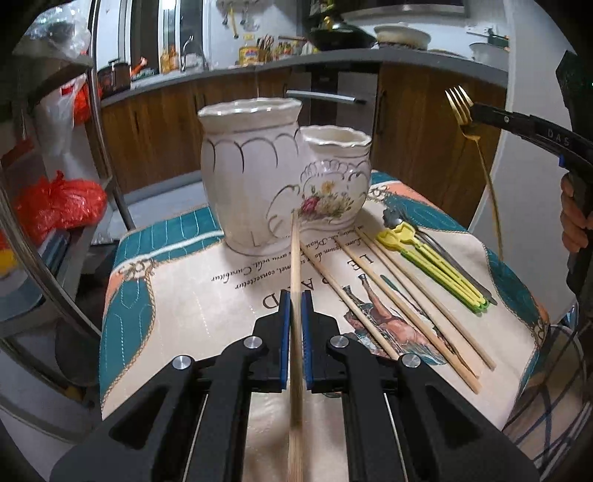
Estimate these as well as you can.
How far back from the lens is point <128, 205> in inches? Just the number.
51.4

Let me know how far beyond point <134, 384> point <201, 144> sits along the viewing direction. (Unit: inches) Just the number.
48.9

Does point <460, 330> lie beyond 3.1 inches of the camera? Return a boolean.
True

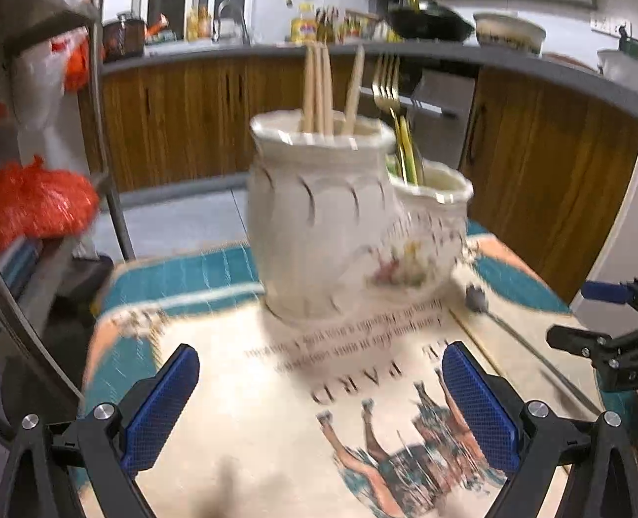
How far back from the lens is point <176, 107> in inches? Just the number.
47.9

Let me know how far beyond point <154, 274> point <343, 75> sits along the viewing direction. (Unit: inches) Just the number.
34.0

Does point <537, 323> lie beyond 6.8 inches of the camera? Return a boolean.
True

